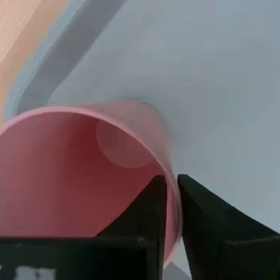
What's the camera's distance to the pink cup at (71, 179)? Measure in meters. I'd say 0.144 meters.
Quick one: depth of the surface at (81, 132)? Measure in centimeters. Looks like 16.2 centimeters.
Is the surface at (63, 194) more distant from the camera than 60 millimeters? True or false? true
